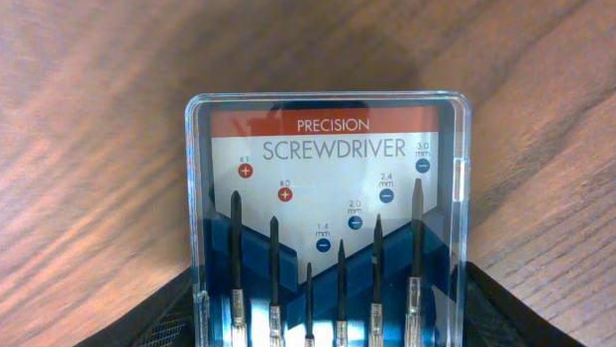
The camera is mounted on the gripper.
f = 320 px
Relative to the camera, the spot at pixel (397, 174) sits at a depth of 0.076 m.
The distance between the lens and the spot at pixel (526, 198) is 0.099 m.
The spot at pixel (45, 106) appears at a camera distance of 0.113 m.
